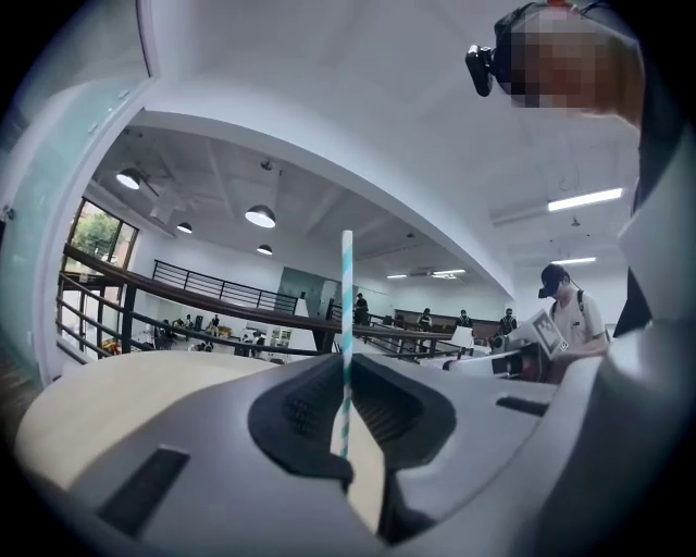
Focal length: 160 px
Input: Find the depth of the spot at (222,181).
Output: 133.5 inches
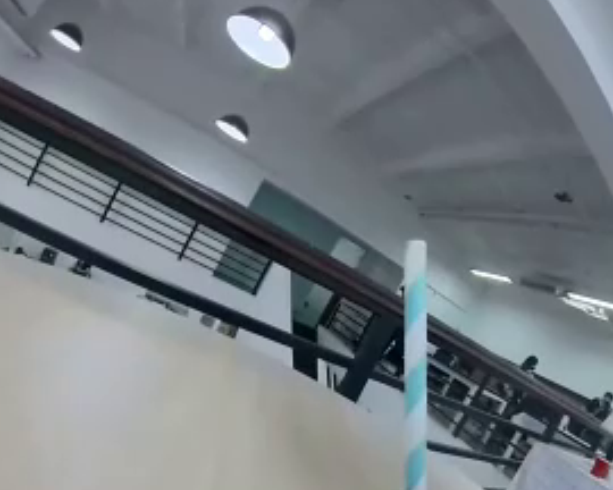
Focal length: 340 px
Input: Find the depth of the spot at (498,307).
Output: 251.1 inches
